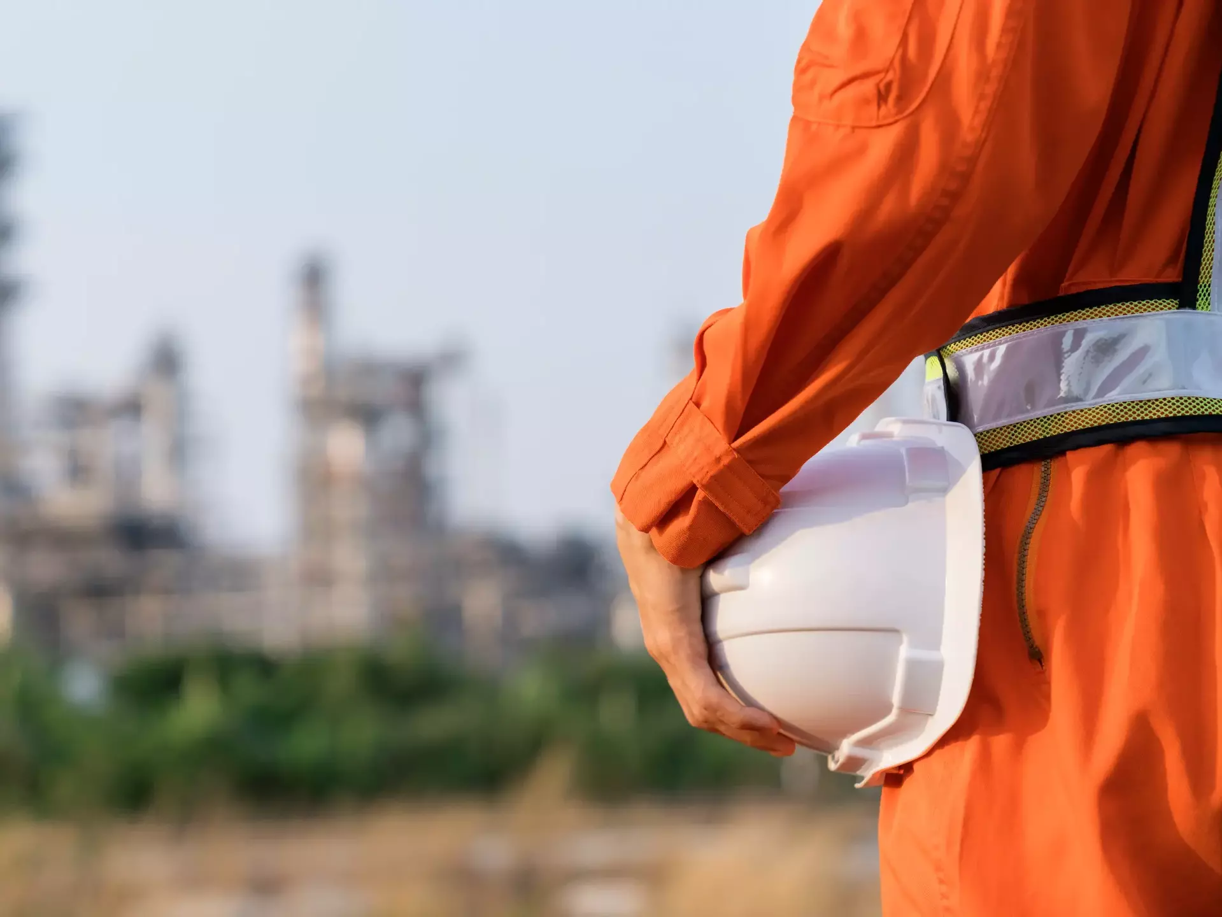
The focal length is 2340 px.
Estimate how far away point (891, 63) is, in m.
1.533
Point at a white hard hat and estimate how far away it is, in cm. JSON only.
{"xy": [860, 598], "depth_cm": 163.0}
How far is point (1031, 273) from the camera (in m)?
1.674
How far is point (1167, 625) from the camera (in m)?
1.533
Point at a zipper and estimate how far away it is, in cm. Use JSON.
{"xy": [1024, 561], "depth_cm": 159.1}
